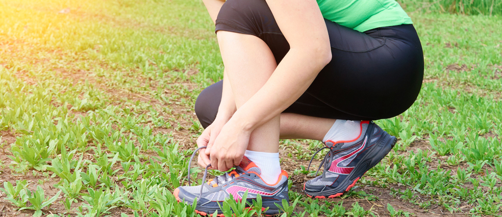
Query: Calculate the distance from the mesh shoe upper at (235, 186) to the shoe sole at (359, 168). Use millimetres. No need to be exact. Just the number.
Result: 313
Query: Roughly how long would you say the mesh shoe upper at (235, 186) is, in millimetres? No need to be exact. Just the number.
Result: 240
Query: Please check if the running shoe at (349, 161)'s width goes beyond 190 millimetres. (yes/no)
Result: No
